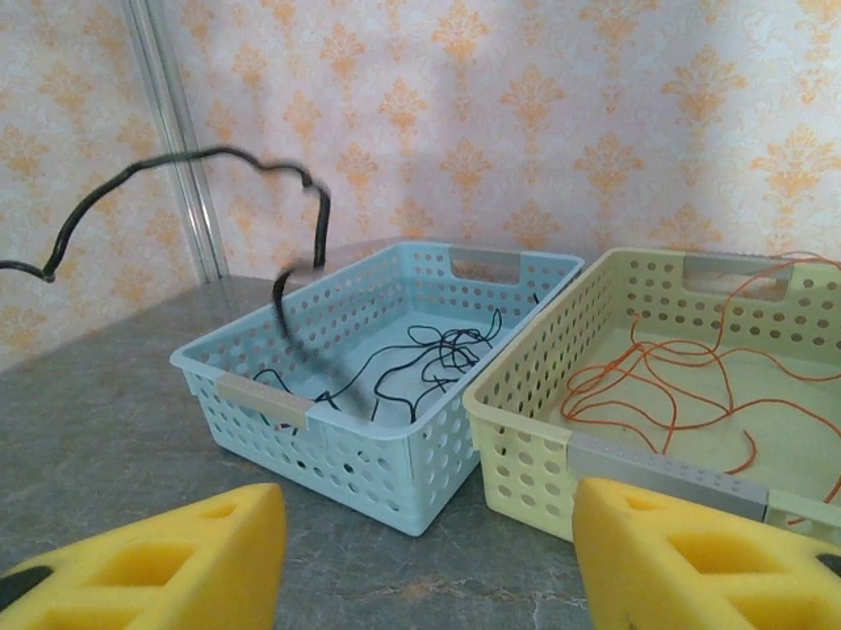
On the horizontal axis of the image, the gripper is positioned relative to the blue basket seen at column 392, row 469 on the right.
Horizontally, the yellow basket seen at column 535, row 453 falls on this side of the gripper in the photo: right
